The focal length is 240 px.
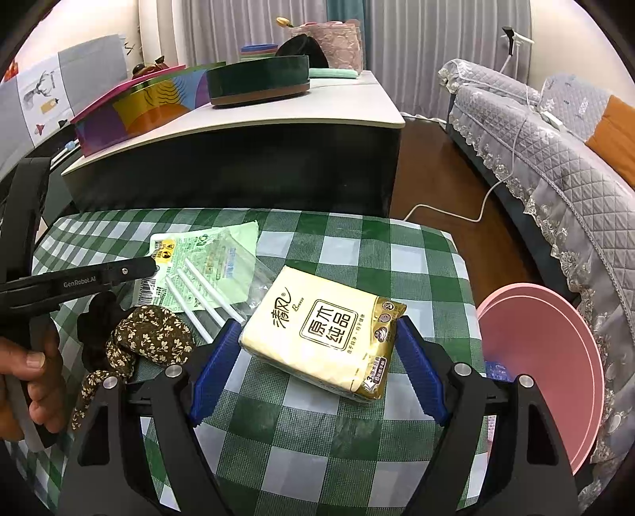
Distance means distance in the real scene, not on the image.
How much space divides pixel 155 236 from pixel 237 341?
0.659 feet

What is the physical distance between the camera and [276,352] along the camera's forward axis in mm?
104

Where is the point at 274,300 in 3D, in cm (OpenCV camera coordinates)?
(-2.2, 2.0, 12.1)

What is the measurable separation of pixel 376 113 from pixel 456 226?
0.653 m

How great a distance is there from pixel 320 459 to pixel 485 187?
118.0cm

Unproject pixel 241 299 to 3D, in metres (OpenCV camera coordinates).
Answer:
(-0.057, 0.029, 0.178)

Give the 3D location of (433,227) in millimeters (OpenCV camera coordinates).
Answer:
(364, -105, 698)

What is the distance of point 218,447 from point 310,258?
0.522 ft

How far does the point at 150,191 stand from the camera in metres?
0.255

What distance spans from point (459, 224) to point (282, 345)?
787mm

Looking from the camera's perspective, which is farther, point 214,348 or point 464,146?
point 464,146

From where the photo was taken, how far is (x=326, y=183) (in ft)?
0.718

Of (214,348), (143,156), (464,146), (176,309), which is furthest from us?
(464,146)

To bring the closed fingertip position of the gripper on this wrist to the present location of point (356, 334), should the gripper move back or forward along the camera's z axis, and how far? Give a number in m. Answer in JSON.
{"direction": "back", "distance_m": 0.020}

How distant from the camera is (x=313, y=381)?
0.107 metres

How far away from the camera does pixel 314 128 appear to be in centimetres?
18.1

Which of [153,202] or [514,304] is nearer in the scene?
[514,304]

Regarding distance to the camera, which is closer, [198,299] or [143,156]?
[198,299]

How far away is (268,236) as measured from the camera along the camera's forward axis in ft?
0.730

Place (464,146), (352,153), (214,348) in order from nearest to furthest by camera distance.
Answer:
(214,348) < (352,153) < (464,146)

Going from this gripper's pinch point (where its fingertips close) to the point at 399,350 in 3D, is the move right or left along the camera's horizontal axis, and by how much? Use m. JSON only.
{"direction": "right", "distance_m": 0.037}

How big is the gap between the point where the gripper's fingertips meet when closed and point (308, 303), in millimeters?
19

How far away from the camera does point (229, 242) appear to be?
0.220m

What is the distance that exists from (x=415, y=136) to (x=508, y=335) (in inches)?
57.34

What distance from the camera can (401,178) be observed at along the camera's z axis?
0.909 m

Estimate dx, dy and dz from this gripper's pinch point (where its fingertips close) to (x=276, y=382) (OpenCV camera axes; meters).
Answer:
(-0.026, 0.038, 0.006)

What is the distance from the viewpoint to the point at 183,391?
0.210 ft
